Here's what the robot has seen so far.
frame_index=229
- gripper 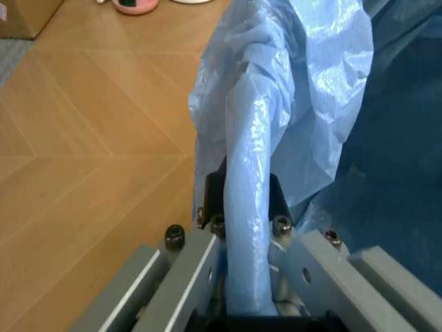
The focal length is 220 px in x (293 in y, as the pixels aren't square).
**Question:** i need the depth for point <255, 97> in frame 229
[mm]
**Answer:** 90

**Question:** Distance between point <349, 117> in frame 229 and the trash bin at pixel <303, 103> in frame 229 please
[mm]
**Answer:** 32

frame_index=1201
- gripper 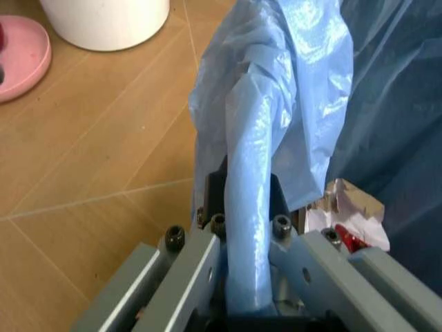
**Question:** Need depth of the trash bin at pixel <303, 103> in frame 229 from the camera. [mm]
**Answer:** 122

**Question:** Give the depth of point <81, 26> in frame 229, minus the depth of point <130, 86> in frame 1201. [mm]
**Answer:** 350

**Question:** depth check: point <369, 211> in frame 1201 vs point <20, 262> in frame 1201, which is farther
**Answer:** point <20, 262> in frame 1201

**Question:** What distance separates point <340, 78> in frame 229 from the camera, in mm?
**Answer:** 122

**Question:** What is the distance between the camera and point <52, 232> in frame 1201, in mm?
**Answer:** 399

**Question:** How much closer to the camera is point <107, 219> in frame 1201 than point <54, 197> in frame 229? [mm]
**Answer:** 110

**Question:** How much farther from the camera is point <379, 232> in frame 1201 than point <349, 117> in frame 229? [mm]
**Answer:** 55

